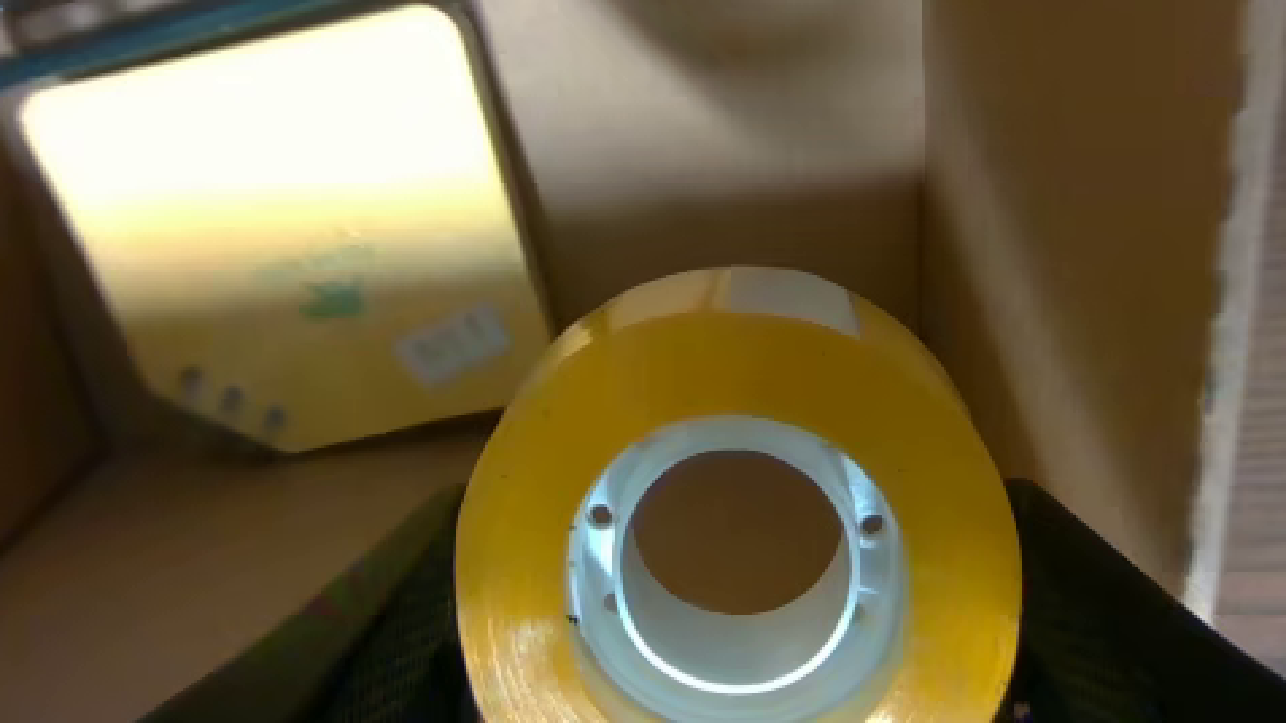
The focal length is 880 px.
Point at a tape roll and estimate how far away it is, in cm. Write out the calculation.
Pixel: (740, 362)
Edges: (467, 495), (1001, 492)
Apparent span = sqrt((1001 - 467)**2 + (495 - 492)**2) = 534 px
Real span ~ 4.3 cm
Distance = focal length * real span / apparent span = 880 * 4.3 / 534 = 7.1 cm
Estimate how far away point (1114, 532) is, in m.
0.108
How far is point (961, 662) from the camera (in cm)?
7.1
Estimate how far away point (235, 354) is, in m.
0.171
